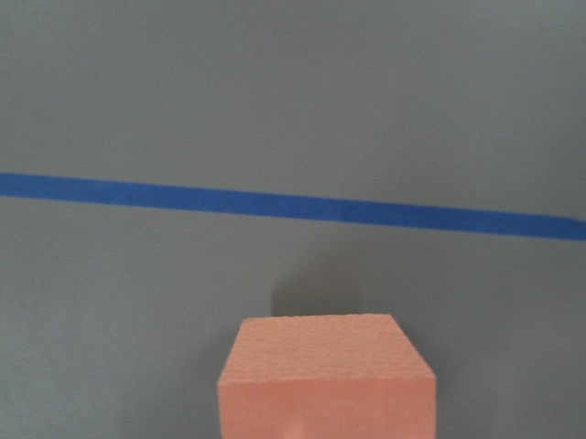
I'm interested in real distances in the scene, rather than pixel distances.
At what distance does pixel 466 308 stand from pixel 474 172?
2.38 inches

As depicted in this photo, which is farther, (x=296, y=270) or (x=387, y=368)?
(x=296, y=270)

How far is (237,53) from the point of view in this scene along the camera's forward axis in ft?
0.58

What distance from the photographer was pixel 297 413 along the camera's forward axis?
109 mm

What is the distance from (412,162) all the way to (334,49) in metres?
0.06

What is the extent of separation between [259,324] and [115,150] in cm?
9.7

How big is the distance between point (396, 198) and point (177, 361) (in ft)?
0.40

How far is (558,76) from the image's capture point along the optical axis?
179 mm

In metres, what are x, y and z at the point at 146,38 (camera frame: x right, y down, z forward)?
(-0.061, -0.076, 0.176)

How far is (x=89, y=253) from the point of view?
0.18m

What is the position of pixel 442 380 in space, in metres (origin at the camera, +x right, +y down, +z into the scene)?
(0.068, 0.072, 0.192)

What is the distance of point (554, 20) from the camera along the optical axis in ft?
0.58

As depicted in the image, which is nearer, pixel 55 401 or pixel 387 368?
pixel 387 368

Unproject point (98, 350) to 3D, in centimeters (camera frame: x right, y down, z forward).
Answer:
(-8.6, 5.8, 18.9)

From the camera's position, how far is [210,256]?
0.608ft

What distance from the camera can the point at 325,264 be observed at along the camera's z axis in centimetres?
18.6

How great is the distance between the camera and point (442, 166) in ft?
0.60

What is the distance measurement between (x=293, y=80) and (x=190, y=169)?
0.06m

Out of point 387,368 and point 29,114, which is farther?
point 29,114

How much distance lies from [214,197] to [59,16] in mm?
97

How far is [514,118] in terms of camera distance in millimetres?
181
